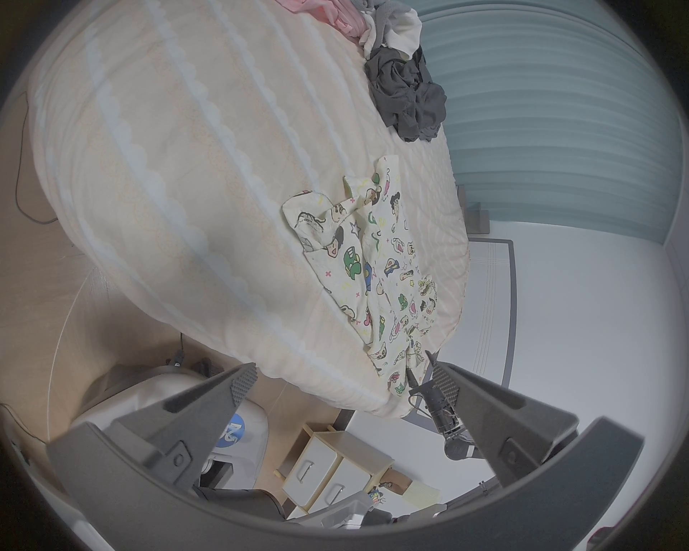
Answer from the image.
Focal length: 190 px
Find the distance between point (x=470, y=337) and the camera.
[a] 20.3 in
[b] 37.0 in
[b]
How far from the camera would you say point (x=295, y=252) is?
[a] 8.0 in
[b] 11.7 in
[a]
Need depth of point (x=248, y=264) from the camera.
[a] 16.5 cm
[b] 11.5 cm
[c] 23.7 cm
[a]
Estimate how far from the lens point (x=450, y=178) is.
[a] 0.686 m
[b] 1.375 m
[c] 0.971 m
[c]
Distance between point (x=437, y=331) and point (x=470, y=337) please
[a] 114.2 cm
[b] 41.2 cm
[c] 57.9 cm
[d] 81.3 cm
[b]
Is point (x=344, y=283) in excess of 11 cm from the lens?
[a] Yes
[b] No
[a]
